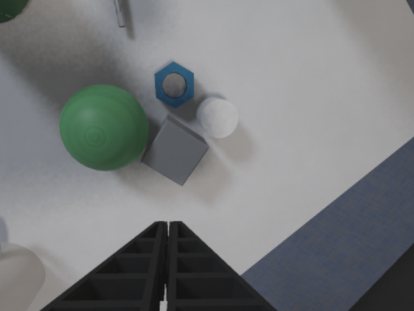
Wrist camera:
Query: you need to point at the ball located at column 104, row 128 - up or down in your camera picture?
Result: up
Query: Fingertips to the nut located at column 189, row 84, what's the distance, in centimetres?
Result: 14.4
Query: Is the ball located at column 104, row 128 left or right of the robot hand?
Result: left
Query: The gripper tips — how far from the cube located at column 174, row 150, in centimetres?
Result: 10.7
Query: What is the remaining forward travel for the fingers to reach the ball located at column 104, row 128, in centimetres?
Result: 8.1
